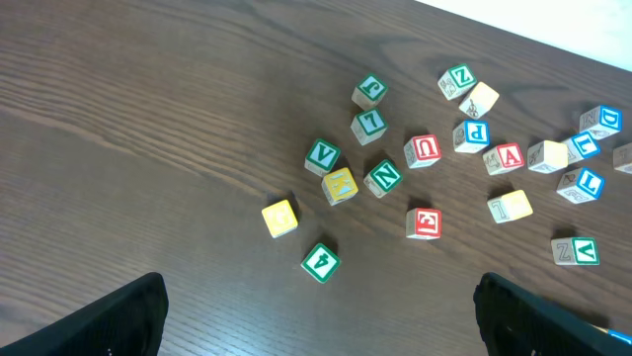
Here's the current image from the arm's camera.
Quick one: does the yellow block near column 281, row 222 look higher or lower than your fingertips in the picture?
Higher
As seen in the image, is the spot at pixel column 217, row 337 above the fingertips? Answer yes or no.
No
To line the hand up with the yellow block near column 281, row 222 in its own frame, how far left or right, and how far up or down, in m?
Left: 0.038m and down: 0.118m
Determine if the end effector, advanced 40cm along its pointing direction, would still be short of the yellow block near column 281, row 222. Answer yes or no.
No
